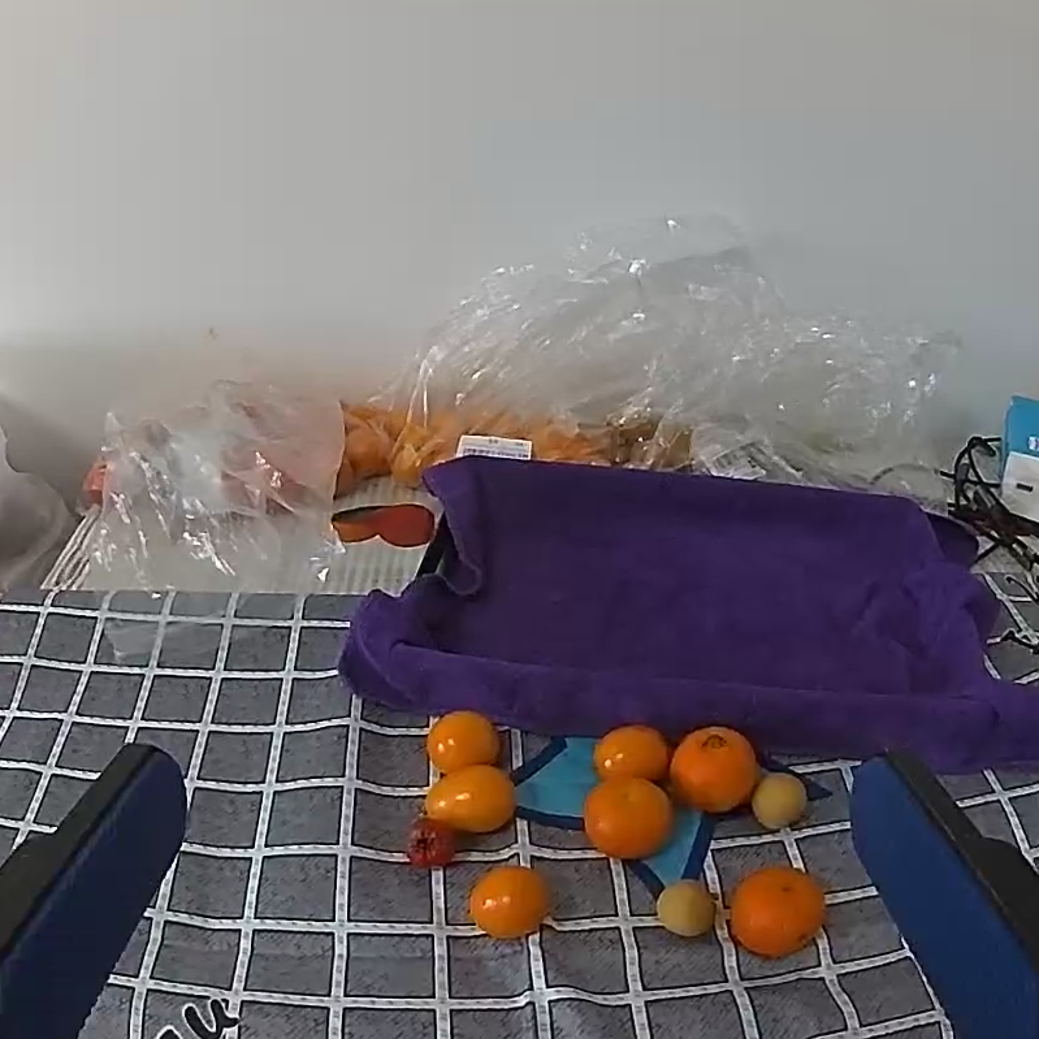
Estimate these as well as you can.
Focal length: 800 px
Question: Exceeds 0.021 m in width: the small orange near (717, 761)?
Answer: yes

